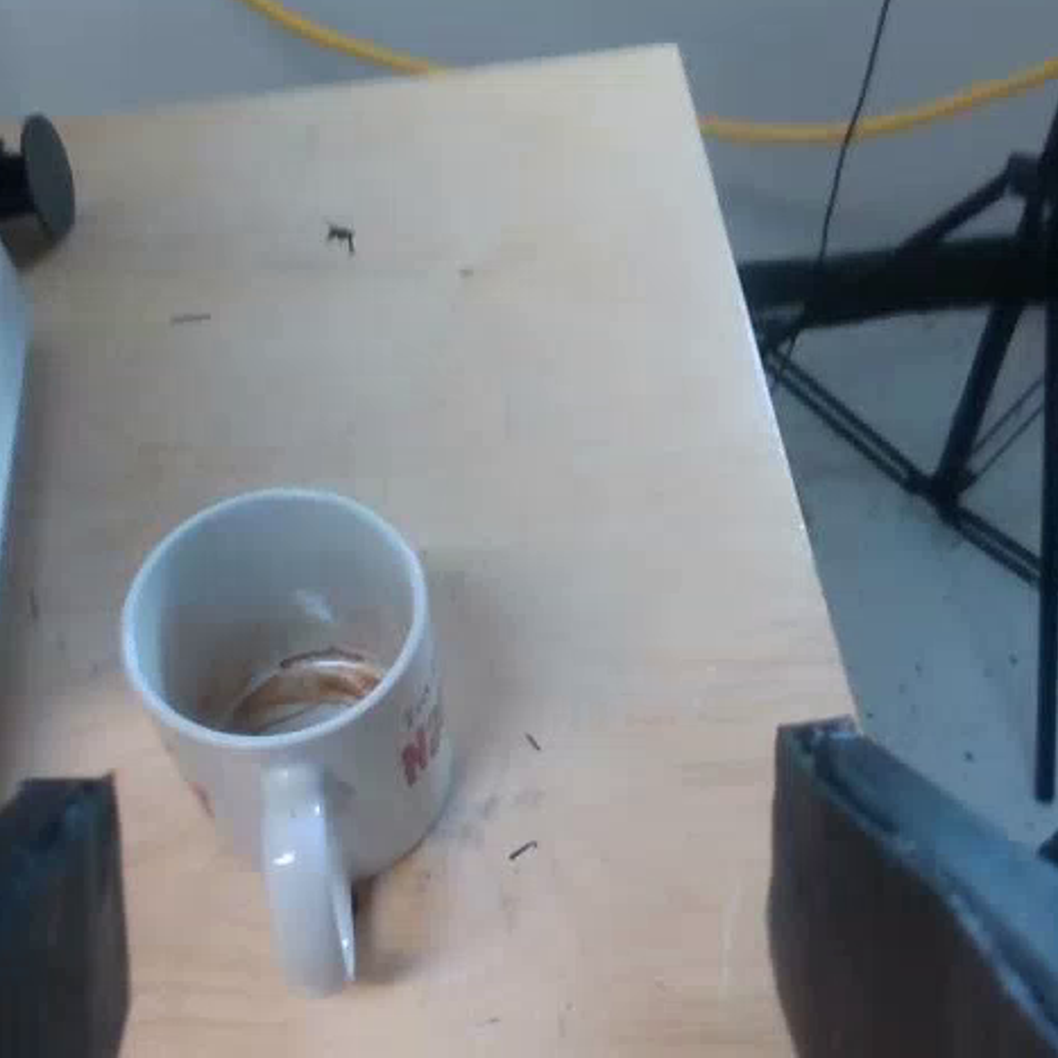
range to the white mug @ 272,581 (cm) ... 41.3
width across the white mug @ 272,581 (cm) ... 7.3
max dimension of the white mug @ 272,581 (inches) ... 4.7
